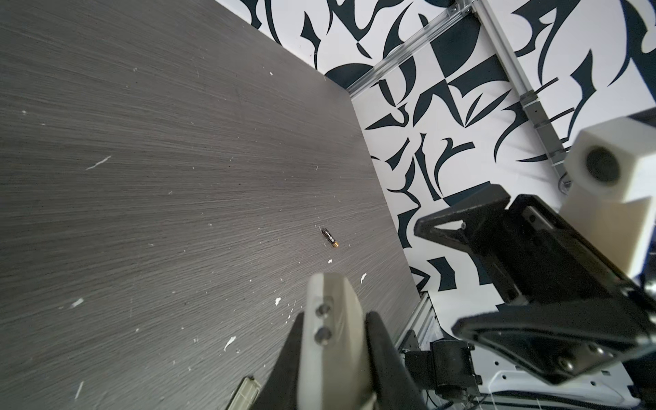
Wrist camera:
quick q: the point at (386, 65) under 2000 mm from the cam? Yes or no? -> yes
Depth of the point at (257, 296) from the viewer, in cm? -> about 29.8 cm
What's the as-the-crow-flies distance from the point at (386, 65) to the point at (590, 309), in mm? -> about 838 mm
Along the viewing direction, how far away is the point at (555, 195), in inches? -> about 23.1 in
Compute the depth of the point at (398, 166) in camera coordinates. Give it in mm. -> about 804 mm
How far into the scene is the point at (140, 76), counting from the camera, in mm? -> about 275 mm
